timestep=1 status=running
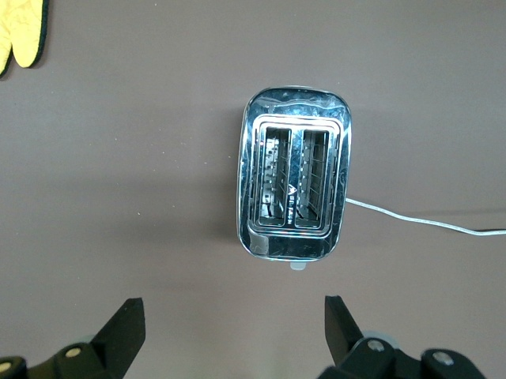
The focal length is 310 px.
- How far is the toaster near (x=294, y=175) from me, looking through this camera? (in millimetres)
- 420 mm from the camera.
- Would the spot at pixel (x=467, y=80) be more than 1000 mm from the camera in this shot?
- No
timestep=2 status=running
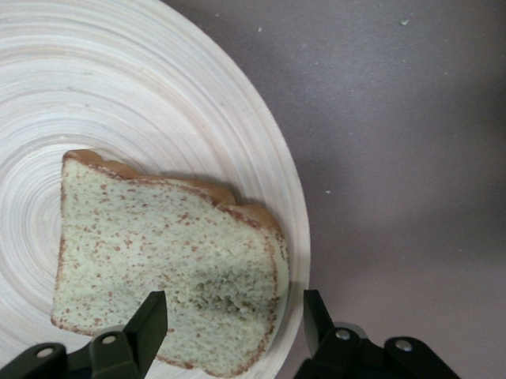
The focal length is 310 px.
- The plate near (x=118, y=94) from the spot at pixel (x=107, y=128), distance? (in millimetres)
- Around 21 mm, point to point.
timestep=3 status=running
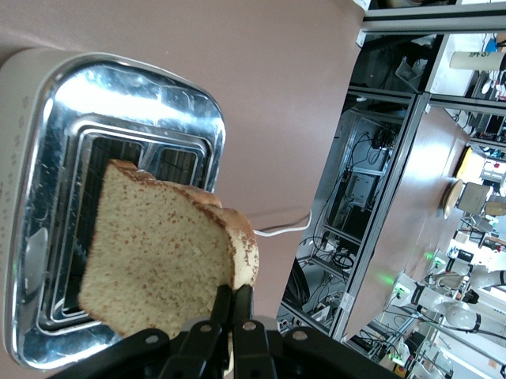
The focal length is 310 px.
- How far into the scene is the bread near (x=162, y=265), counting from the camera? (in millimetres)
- I'd say 176 mm.
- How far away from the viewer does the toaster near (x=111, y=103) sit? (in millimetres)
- Its depth is about 198 mm.
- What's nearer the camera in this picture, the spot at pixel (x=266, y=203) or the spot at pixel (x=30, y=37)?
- The spot at pixel (x=30, y=37) is closer to the camera.
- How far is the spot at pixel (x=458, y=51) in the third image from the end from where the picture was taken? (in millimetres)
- I'd say 560 mm.
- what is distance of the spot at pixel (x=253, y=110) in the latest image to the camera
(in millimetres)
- The camera is 532 mm from the spot at pixel (x=253, y=110) in the latest image.
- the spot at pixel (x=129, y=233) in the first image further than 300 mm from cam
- Yes
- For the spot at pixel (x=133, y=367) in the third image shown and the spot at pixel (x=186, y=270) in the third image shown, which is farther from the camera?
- I think the spot at pixel (x=186, y=270) in the third image shown.
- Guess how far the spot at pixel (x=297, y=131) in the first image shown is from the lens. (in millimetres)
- It's about 413 mm away.
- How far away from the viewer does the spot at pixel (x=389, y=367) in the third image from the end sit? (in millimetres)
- The camera is 95 mm from the spot at pixel (x=389, y=367) in the third image from the end.
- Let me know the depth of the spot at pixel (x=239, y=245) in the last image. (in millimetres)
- The depth is 146 mm.
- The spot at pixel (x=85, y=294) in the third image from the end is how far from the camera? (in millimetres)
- 648 mm or so.
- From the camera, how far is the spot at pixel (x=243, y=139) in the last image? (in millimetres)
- 539 mm or so.
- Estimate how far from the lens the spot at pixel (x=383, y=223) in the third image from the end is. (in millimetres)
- That's 616 mm.
